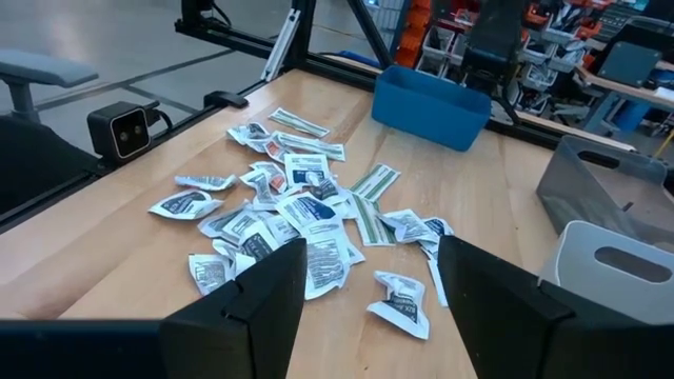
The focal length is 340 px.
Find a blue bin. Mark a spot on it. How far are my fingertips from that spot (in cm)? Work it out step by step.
Where the fingertips would meet: pixel (372, 248), depth ≈ 10.9 cm
Blue bin: pixel (424, 105), depth ≈ 52.8 cm
Ahead = object depth − fingertip depth = 52.8 − 10.9 = 41.9 cm
Right of the fingertips ≈ 12.2 cm
Down from the fingertips ≈ -14.9 cm
Straight-line distance = √(ahead² + right² + down²) = √(41.9² + 12.2² + (-14.9)²) = 46.1 cm
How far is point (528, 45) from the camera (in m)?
1.878
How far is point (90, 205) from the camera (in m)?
0.298
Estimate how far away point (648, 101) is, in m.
1.744
